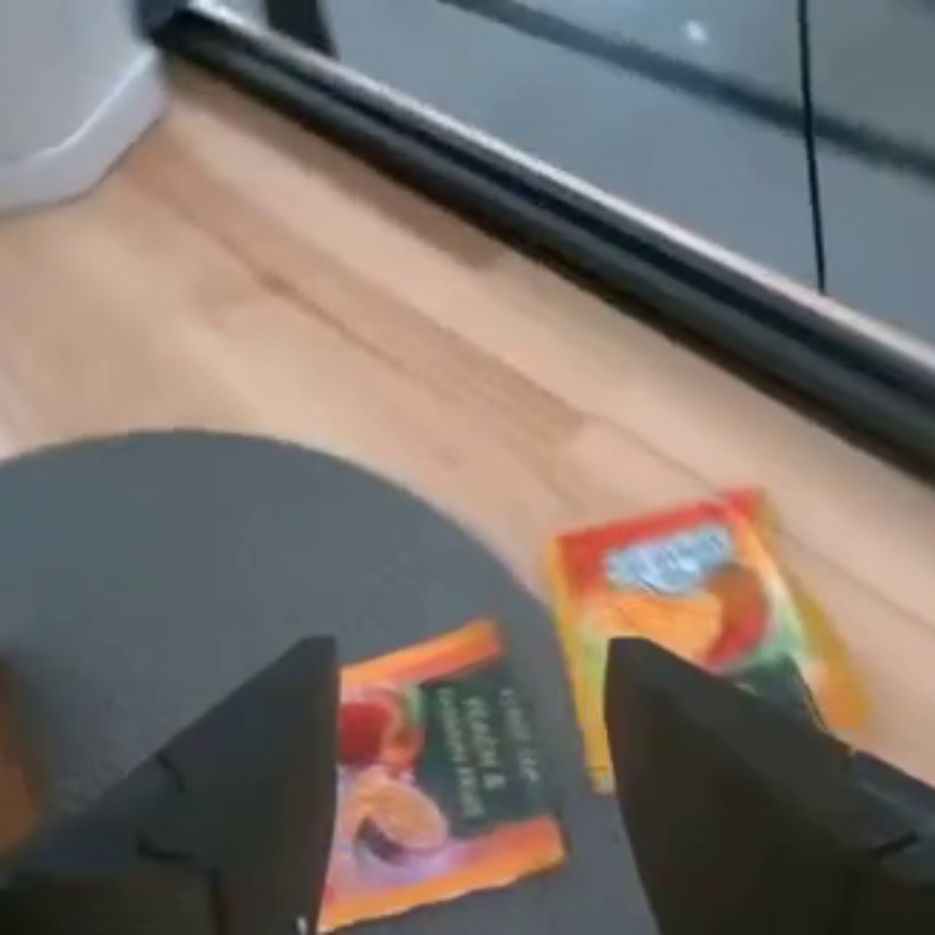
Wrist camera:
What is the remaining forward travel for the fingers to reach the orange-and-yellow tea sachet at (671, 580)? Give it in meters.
0.128 m
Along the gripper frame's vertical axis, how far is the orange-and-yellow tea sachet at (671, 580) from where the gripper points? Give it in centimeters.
4.6 cm down
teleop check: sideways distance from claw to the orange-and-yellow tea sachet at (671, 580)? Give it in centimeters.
6.2 cm right
